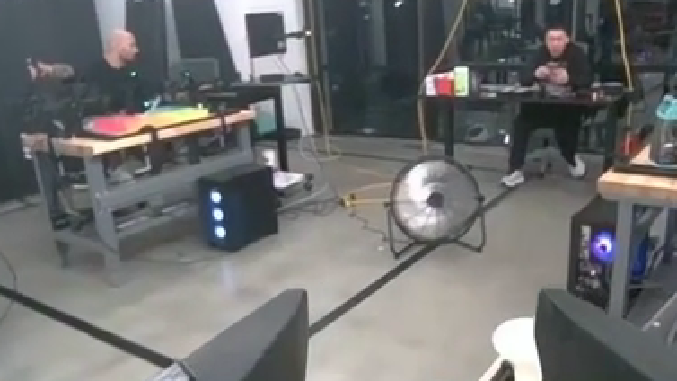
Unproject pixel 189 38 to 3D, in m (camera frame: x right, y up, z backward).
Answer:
(-1.145, 1.172, -4.633)

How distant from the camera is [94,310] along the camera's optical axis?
3204 millimetres

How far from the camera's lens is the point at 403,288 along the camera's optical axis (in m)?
3.16

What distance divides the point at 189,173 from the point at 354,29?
2626mm

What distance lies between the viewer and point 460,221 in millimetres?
3474

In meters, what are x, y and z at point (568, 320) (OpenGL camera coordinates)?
(0.036, -0.020, -0.088)

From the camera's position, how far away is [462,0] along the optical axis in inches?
206.54

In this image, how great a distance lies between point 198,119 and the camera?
3.71m

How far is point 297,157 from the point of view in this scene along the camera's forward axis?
5791 millimetres

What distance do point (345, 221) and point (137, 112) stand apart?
1.57 metres

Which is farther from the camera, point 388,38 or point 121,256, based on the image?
point 388,38

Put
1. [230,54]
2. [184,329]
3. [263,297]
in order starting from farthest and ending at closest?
[230,54]
[263,297]
[184,329]

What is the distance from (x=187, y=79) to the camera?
13.220 feet

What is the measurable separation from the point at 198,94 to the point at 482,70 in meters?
2.27

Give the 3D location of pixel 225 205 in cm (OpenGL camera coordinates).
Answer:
(-71.8, -10.0, -378.9)

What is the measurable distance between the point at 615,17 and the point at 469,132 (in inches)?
59.40

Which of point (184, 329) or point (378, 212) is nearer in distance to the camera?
point (184, 329)

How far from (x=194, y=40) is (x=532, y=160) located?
2900 millimetres

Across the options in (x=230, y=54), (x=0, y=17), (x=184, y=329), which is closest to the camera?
(x=184, y=329)

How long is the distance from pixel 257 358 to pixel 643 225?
2.57 m

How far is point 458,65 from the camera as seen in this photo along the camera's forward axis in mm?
5055

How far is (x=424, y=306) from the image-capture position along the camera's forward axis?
9.701 feet

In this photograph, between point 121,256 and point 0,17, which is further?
point 0,17
